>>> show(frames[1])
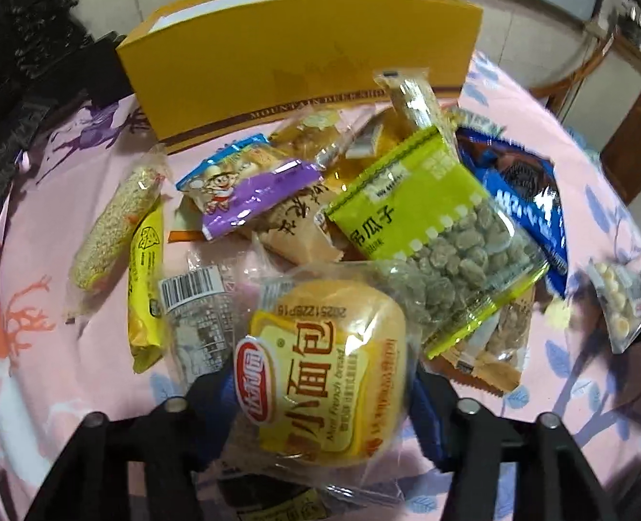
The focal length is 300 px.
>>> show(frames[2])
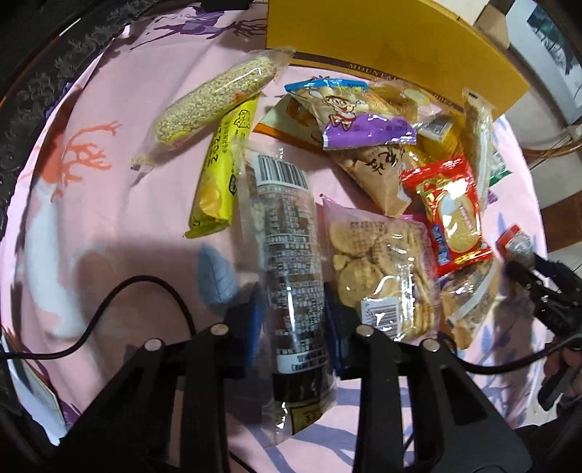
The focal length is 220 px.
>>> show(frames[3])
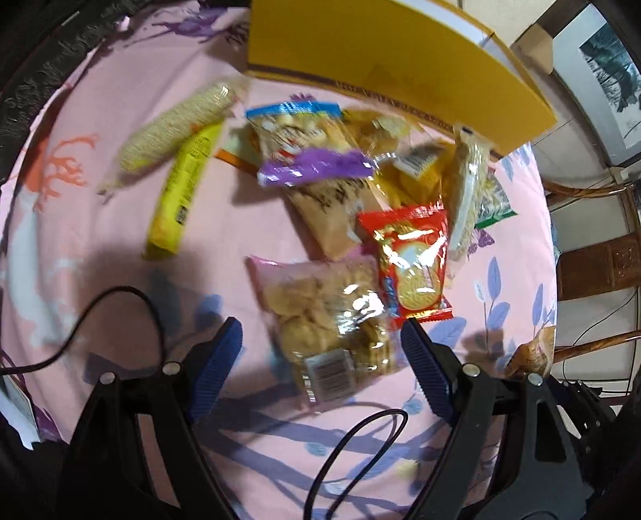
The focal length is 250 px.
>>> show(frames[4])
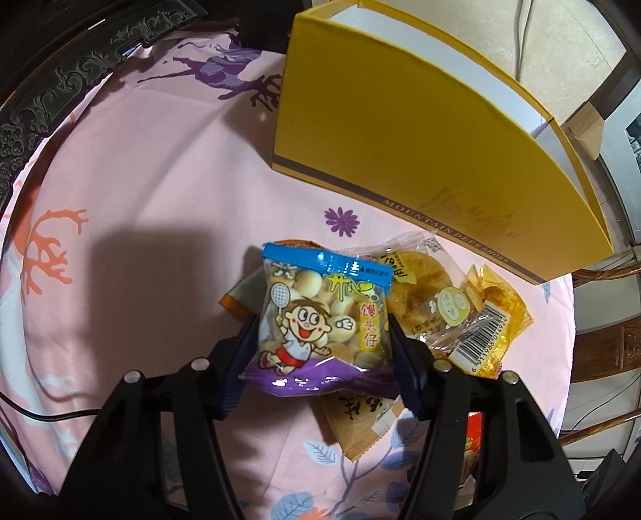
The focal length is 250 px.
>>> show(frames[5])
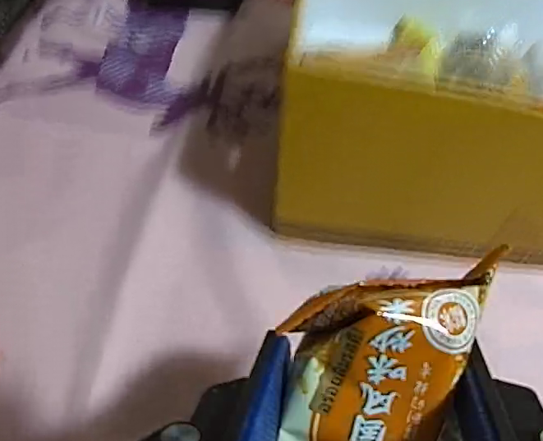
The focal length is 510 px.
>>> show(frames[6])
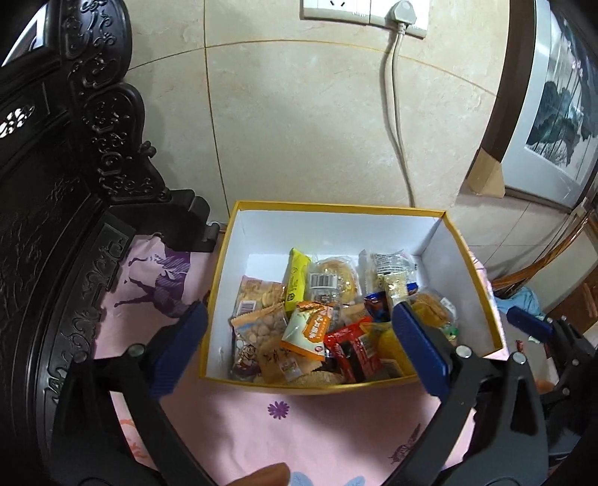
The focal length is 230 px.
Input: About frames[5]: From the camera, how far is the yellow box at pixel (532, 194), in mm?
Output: 218
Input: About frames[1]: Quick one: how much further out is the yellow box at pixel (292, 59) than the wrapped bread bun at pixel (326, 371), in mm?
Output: 118
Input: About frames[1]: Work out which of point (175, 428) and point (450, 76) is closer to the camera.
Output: point (175, 428)
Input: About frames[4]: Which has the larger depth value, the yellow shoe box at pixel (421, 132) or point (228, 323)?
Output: point (228, 323)
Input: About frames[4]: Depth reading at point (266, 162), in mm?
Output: 179
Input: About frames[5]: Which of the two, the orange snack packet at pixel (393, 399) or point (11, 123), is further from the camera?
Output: point (11, 123)
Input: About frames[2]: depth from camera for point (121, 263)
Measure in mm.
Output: 120
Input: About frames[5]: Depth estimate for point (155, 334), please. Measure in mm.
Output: 242
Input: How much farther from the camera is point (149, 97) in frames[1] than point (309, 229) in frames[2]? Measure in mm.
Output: 75
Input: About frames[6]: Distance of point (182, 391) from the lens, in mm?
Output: 228
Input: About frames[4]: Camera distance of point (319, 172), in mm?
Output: 168
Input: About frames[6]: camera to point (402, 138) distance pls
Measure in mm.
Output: 320
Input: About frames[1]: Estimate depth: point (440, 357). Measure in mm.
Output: 144
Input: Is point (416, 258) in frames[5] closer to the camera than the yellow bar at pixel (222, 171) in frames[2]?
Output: No
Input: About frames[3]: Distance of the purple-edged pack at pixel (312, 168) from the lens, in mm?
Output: 133
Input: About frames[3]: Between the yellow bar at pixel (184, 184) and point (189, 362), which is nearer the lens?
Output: point (189, 362)
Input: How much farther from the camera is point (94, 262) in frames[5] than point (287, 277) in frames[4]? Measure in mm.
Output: 155
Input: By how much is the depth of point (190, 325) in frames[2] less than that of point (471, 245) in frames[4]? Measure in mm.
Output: 71
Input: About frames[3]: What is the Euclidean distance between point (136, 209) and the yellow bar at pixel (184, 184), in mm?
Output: 50
